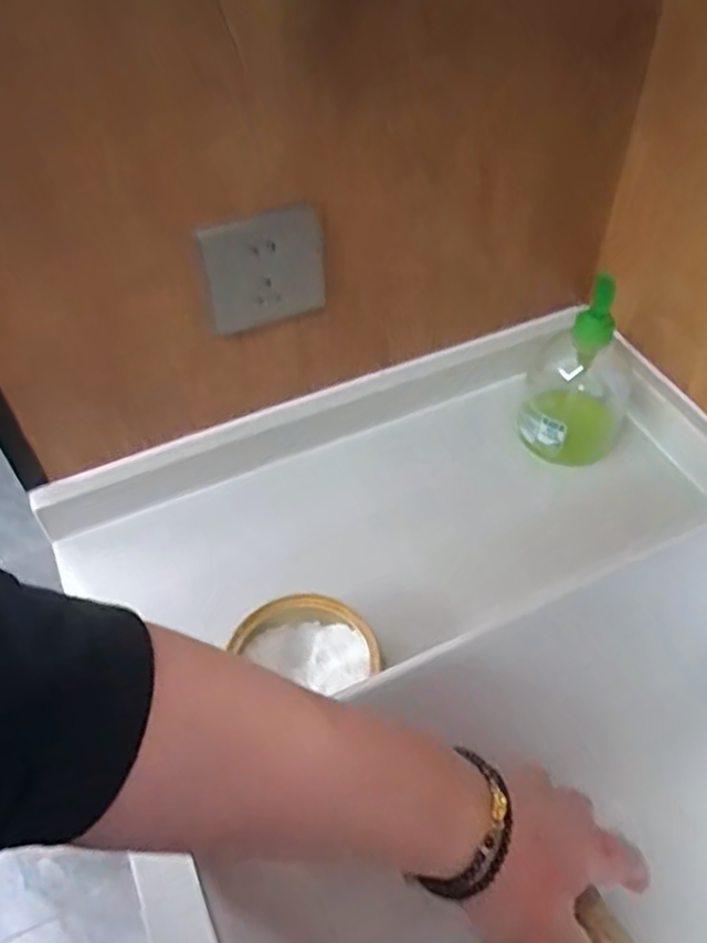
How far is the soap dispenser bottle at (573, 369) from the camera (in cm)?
60.6
